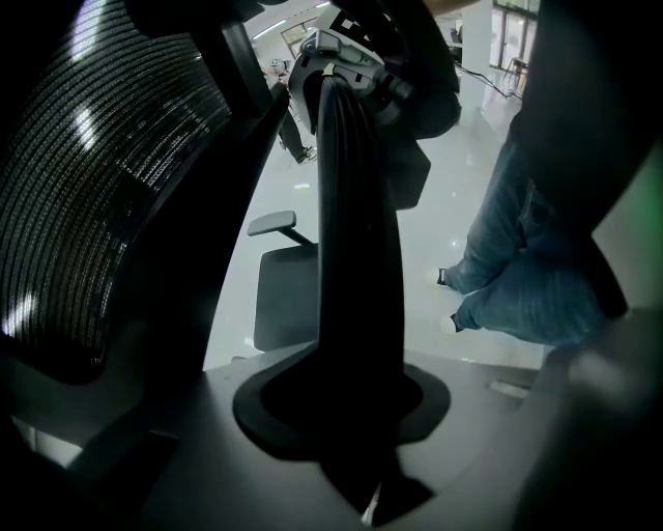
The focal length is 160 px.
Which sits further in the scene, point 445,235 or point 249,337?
point 249,337

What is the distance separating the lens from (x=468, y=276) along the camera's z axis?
0.64m

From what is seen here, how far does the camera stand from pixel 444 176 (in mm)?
1145

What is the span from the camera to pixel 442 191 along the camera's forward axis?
1.11 m

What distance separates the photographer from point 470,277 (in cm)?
63.8

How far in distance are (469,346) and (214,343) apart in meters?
2.16

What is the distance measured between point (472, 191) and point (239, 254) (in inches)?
93.49

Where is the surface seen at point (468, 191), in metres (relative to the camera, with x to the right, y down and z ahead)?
(1.149, -0.633, 1.031)

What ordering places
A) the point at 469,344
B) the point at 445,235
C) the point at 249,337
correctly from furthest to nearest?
the point at 249,337 > the point at 445,235 > the point at 469,344

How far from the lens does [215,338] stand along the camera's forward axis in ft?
4.30

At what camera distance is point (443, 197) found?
42.88 inches

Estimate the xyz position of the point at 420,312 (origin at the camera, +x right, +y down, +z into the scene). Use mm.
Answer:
(536, 299, 894)

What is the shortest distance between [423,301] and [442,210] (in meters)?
0.74

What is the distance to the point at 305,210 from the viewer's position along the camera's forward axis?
1.47 m

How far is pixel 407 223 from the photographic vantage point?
1.11 meters

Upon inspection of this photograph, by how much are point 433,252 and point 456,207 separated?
46.6 centimetres
